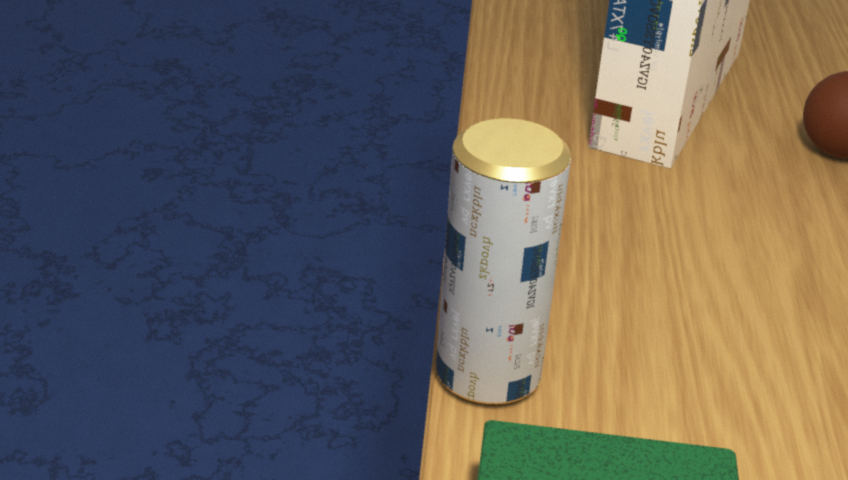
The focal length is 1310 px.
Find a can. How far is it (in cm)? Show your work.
Location: (500, 258)
Edge pixels: (492, 404), (514, 119)
Size in the image = sqrt((514 - 492)^2 + (404 - 119)^2) = 286 px
True size: about 13.8 cm
Distance = focal length * true size / size in the image = 1310 * 13.8 / 286 = 63.2 cm
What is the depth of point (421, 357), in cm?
170.6
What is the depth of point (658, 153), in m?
0.842
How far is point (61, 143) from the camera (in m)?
2.112
